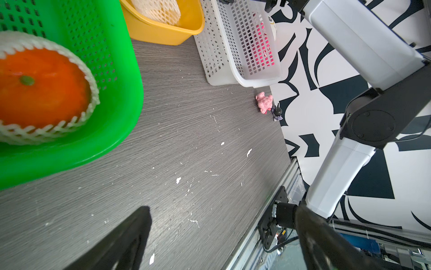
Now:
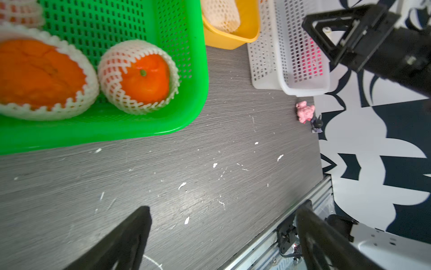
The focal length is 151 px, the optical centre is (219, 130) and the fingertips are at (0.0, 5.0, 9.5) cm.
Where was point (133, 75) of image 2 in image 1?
[5, 85]
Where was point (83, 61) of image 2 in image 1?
out of view
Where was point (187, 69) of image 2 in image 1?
[110, 69]
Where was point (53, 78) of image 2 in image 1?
out of view
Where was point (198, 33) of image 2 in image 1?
[116, 20]
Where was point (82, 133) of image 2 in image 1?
out of view
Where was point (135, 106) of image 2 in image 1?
[21, 134]
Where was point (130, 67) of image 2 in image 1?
out of view
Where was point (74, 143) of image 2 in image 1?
out of view
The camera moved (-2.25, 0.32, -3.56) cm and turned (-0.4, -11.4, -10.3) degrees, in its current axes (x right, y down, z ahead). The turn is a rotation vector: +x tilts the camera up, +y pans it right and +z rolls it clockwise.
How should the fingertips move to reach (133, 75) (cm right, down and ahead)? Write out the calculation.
Same point in image 1: (5, 85)
Lens distortion: small
With the camera's turn undone = (5, 85) rotated by (0.4, 11.4, 10.3) degrees = (84, 65)
Disparity in x = 84 - 133 = -49 px
Pixels from centre = 84 - 219 = -135 px
Depth = (focal length × move right - pixels from centre × move ahead) / disparity = (151 × (-2.25) - (-135) × (-3.56)) / (-49) = (-339.75 - 480.6) / (-49) = -820.35 / (-49) = 16.7 cm
Right of the camera ≈ -9.5 cm
Down from the camera ≈ -5.7 cm
From the fingertips = (right, down, depth) - fingertips = (-9.5, -5.7, 16.7) - (0.0, 5.0, 9.5) = (-9.5, -10.7, 7.2) cm
If I closed now, would that point be between the fingertips? no
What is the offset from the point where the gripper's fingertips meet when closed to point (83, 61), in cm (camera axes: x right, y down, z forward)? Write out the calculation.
Same point in image 1: out of view, so can't triangulate
Estimated depth ≈ 14.6 cm
Right of the camera ≈ -13.2 cm
Down from the camera ≈ -6.2 cm
From the fingertips = (right, down, depth) - fingertips = (-13.2, -6.2, 14.6) - (0.0, 5.0, 9.5) = (-13.2, -11.2, 5.1) cm
If I closed now, would that point be between the fingertips? no
